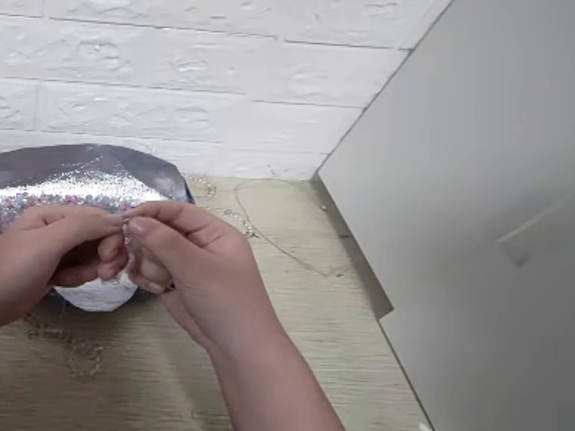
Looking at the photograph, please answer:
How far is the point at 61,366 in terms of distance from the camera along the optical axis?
12.09 inches

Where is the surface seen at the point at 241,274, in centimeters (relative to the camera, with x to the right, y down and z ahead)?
(-2.2, 4.0, 25.4)

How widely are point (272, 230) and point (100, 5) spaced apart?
31.7cm

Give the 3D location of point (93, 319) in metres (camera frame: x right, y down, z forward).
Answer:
(-0.138, 0.107, 0.344)

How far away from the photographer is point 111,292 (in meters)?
0.32

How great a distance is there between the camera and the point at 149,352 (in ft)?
1.14

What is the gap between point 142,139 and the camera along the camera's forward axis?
47.2 cm

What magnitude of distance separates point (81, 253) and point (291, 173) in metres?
0.37

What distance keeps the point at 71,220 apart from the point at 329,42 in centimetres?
32.7

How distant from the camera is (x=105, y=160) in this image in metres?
0.45

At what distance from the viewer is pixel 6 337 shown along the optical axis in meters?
0.30

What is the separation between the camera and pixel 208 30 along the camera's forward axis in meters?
0.38

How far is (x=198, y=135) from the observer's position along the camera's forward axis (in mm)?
492

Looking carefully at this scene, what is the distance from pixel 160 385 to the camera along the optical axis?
332 mm

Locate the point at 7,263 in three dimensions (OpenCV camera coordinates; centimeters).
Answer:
(-12.5, 3.3, 19.8)
